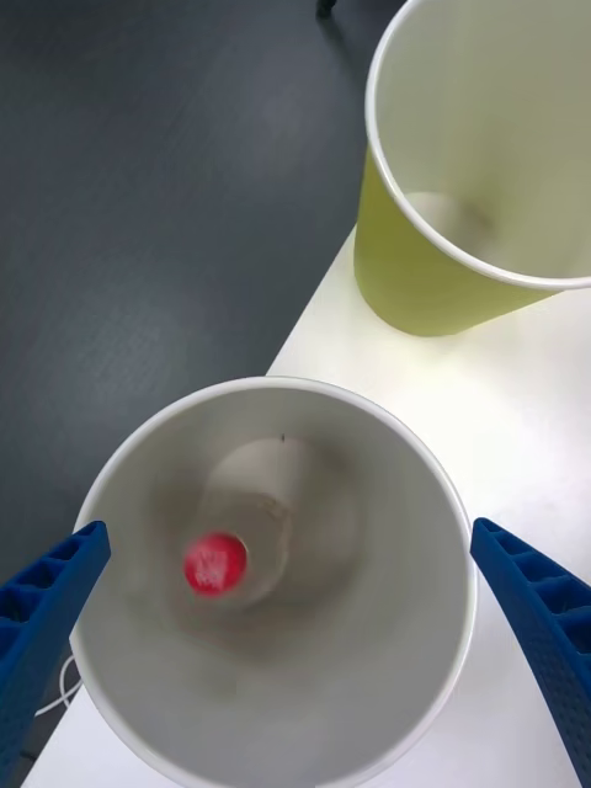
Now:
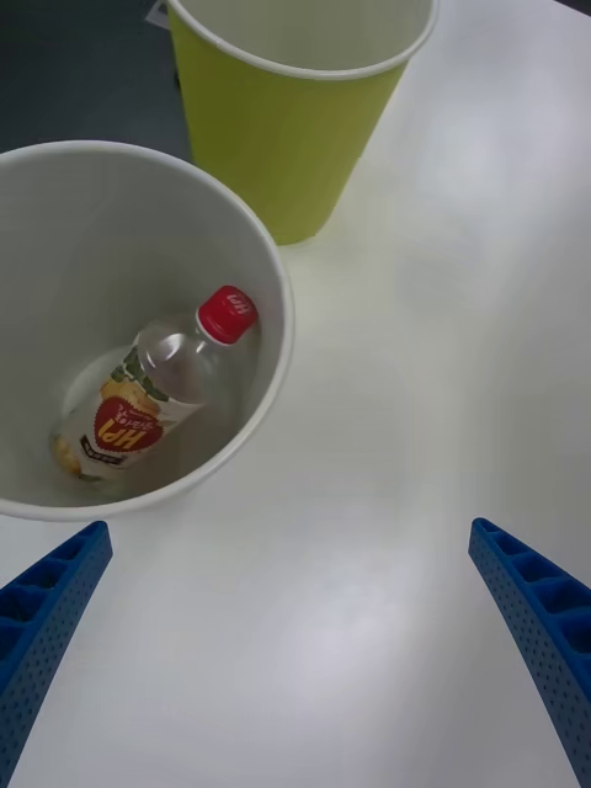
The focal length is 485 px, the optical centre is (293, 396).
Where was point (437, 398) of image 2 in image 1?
[576, 531]
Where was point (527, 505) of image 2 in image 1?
out of view
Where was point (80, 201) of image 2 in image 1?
[260, 405]
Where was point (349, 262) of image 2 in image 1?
[505, 361]
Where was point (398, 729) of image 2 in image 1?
out of view
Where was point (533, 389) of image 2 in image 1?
out of view
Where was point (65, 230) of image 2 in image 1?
[239, 417]
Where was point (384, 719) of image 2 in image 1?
out of view
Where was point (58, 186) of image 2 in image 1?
[243, 401]
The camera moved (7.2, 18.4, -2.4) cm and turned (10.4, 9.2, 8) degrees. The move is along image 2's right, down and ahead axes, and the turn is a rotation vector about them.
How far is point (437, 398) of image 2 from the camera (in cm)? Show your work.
Match in image 1: (576, 531)
Lens distortion: small
Without the rotation = (576, 531) rotated by (-10.4, -9.2, -8) degrees = (514, 580)
Parallax in y = 580 - 398 = 182 px
Pixels from centre = 580 - 396 = 184 px
Depth = (focal length * move down - pixels from centre * move ahead) / parallax = (485 * 18.4 - 184 * (-2.4)) / 182 = (8924 - (-441.6)) / 182 = 9365.6 / 182 = 51.5 cm
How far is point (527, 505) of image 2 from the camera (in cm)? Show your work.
Match in image 1: out of view, so can't triangulate
Depth by eye ~ 48.9 cm
